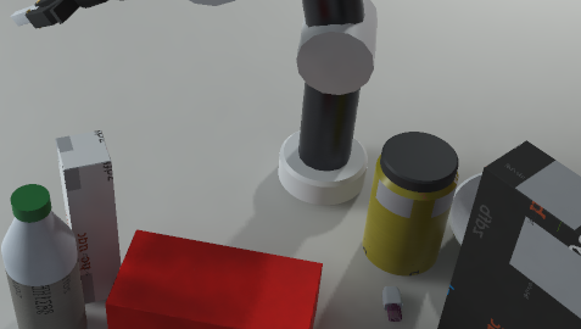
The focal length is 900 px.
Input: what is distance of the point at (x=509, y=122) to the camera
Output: Roughly 109.3 cm.
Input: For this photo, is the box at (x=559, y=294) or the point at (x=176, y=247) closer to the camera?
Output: The box at (x=559, y=294).
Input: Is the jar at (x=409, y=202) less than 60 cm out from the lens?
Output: no
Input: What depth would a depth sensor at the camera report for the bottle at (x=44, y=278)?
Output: Approximately 72.3 cm.
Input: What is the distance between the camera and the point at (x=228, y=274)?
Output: 79.9 cm.
